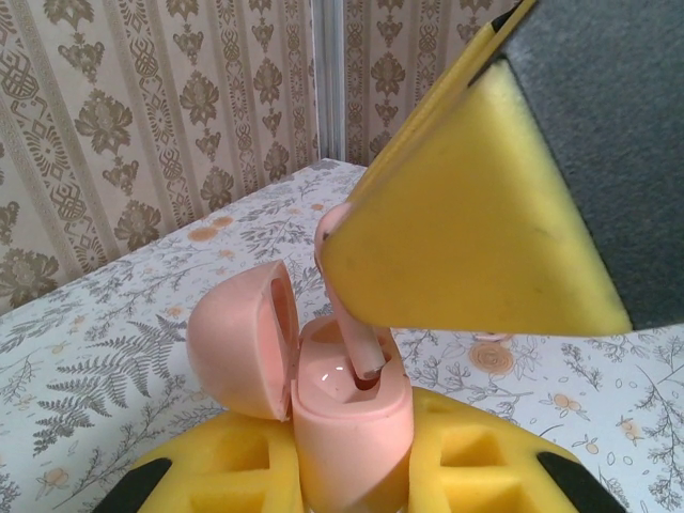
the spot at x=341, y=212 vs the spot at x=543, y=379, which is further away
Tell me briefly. The spot at x=543, y=379.
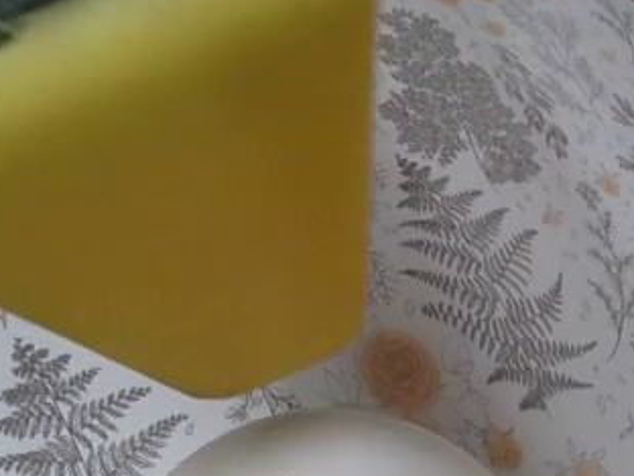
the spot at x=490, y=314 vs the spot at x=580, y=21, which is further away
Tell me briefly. The spot at x=580, y=21.
